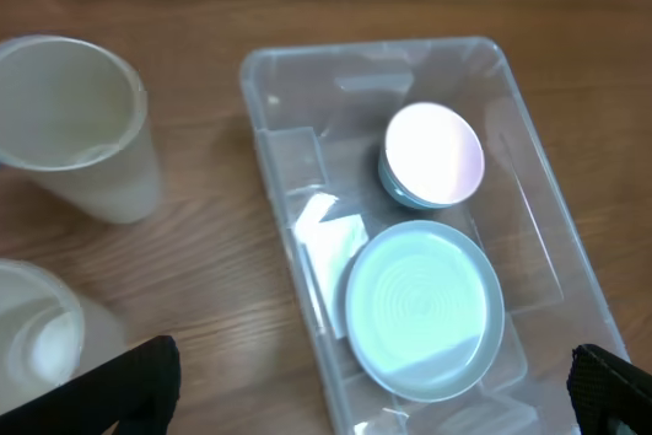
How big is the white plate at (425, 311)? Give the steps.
True span: about 18.9 cm
Opposite edges: (424, 221), (424, 401)
Apparent span = 401 - 221 = 180 px
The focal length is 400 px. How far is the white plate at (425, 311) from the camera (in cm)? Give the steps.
Depth = focal length * true span / apparent span = 400 * 18.9 / 180 = 42.0 cm
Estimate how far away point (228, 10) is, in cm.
49.0
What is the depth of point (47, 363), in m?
0.33
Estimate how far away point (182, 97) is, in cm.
44.1
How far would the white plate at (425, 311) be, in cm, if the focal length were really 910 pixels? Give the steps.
Depth = focal length * true span / apparent span = 910 * 18.9 / 180 = 95.5 cm
